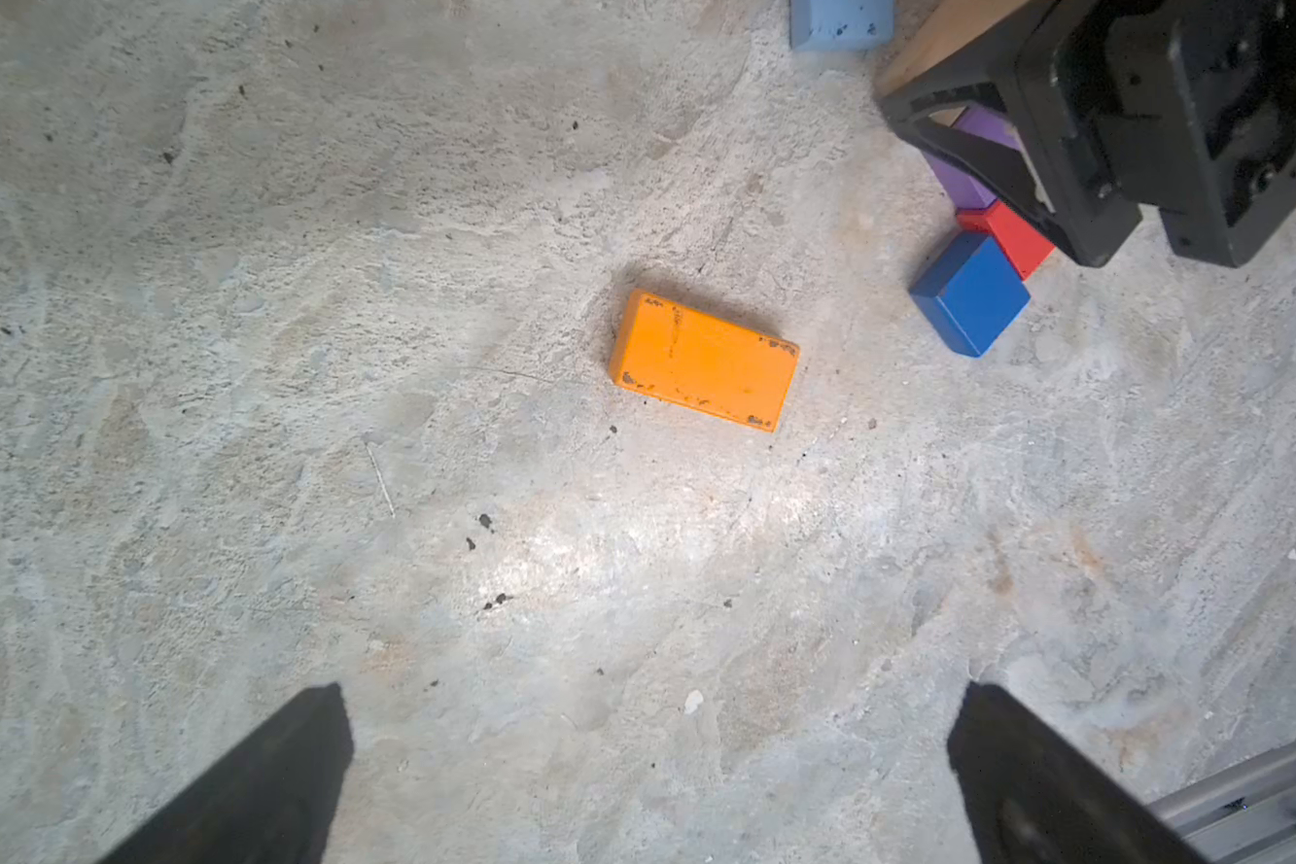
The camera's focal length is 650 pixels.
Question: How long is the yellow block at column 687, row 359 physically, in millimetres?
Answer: 59

